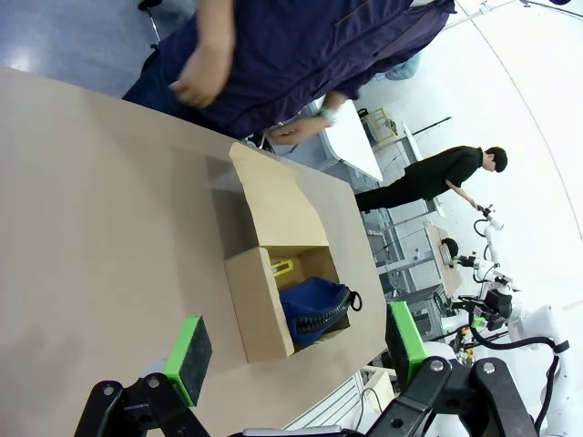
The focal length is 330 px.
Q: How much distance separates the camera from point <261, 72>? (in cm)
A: Approx. 61.2 cm.
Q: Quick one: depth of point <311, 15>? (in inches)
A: Approx. 20.5 in.
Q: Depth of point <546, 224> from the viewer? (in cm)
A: Approx. 308.8 cm.
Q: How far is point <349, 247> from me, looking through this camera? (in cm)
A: Approx. 100.8 cm.
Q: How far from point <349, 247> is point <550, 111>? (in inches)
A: Approx. 150.5 in.
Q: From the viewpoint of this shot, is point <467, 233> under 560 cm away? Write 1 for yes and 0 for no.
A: 1
